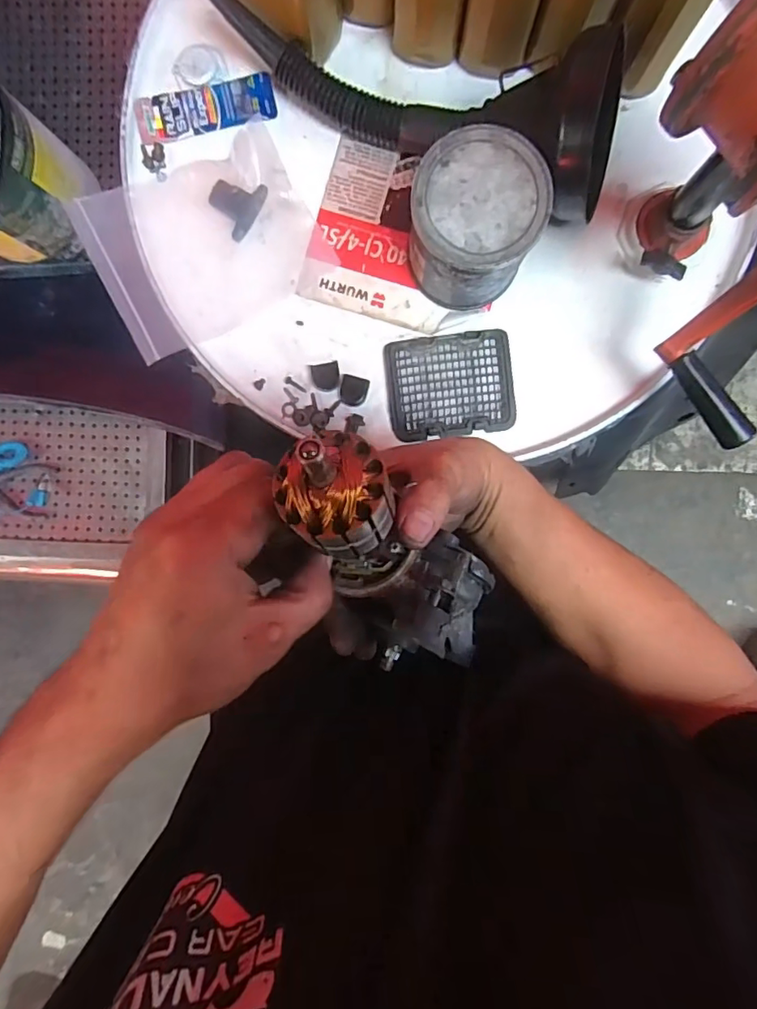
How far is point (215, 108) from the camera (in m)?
0.476
